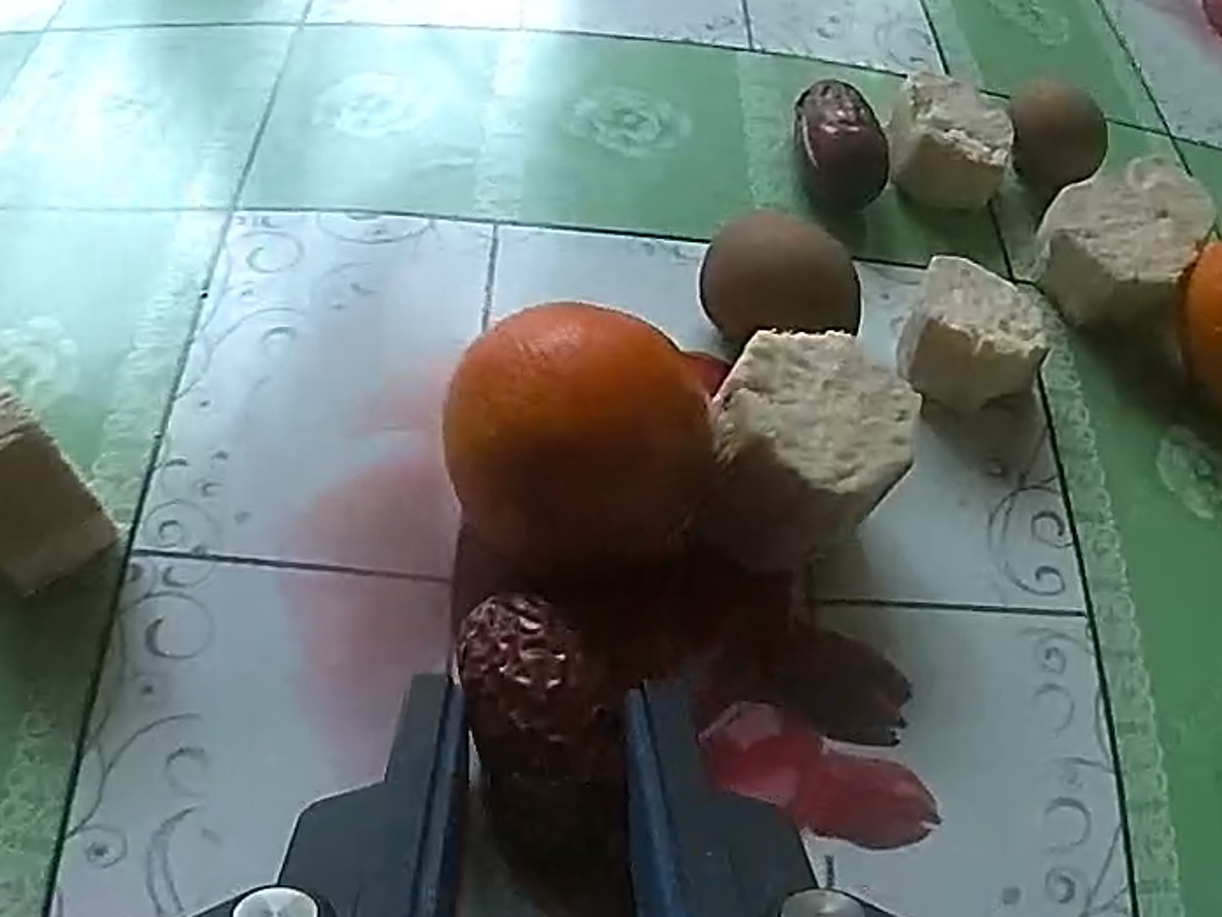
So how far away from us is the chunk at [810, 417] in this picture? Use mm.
133
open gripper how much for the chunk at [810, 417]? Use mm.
25
